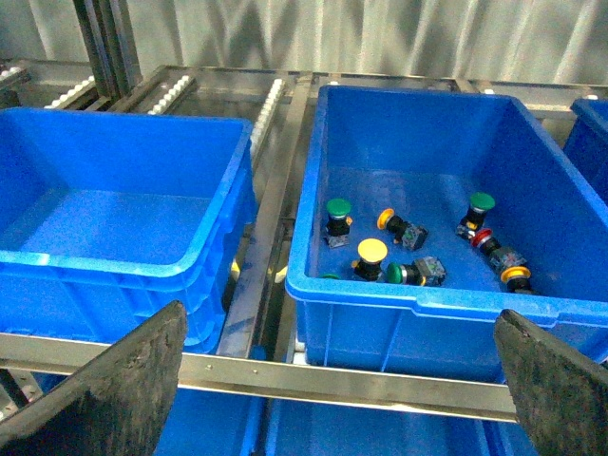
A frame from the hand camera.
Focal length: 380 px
From the hand's current position, the yellow button at (x=372, y=251) is to the right.
Counting only the direction the gripper points, the yellow button at (x=372, y=251) is ahead of the jaw tips by 0.372 m.
